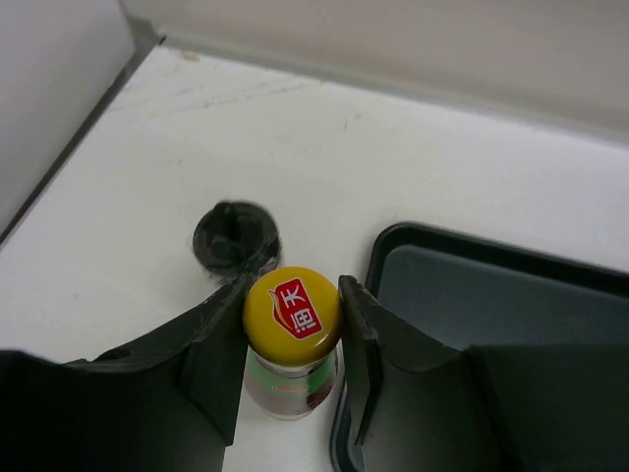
1. closest to cam between the yellow-labelled bottle near (x=293, y=315) and the black tray near (x=496, y=294)? Reply in plain English.
Of the yellow-labelled bottle near (x=293, y=315) and the black tray near (x=496, y=294), the one in front from the camera's view is the yellow-labelled bottle.
2. Quick check: width of the yellow-labelled bottle near (x=293, y=315)? Reply in plain English.
The physical width of the yellow-labelled bottle near (x=293, y=315) comes out to 2.7 centimetres.
3. Any idea how far the black tray near (x=496, y=294) is from the yellow-labelled bottle near (x=293, y=315)? Reply in plain English.
The Euclidean distance from the black tray near (x=496, y=294) to the yellow-labelled bottle near (x=293, y=315) measures 31.0 centimetres.
